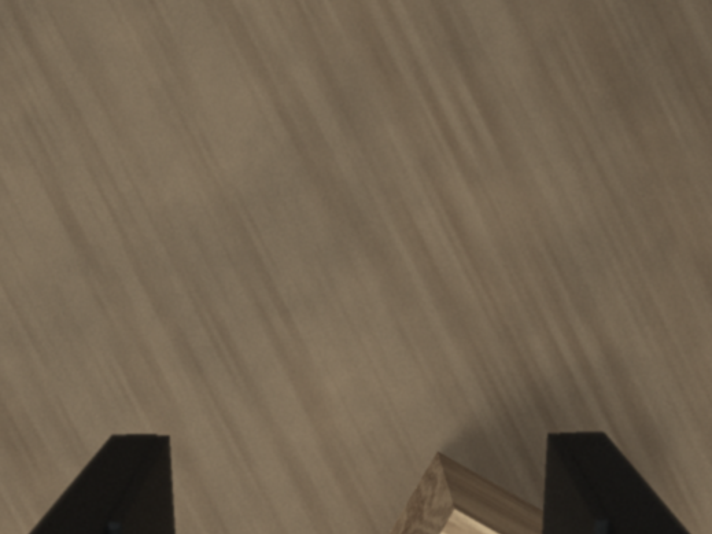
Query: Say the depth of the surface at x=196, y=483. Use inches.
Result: About 12.0 in from the camera.
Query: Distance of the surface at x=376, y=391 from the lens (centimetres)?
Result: Somewhere near 30.1 cm.
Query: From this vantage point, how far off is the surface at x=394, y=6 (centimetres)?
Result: Somewhere near 29.2 cm.
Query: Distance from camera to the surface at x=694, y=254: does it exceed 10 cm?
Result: yes
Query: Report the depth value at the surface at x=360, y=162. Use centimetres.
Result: Estimated at 29.6 cm.
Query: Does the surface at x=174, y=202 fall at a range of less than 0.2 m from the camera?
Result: no
